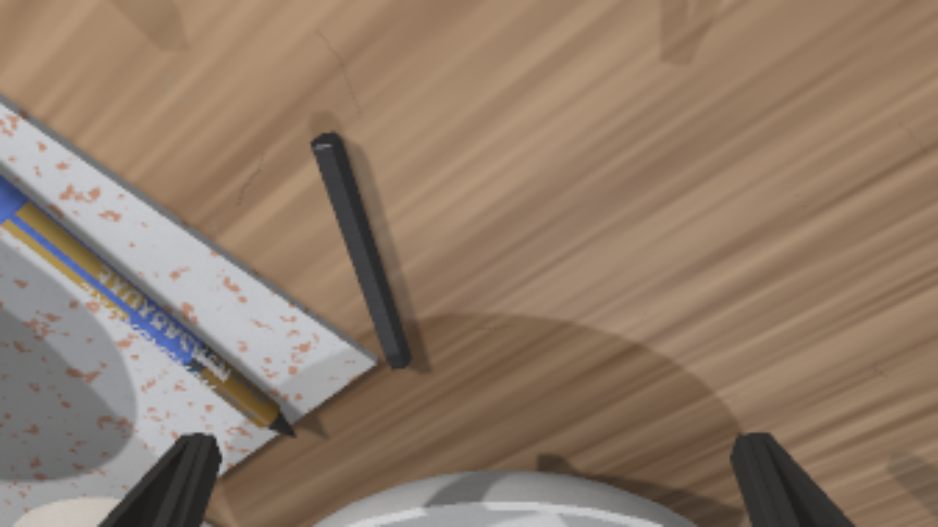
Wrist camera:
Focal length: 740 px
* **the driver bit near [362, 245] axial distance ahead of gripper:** 4.6 cm
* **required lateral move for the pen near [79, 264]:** left
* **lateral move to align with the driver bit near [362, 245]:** left: 2.3 cm
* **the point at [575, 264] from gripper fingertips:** 5.5 cm
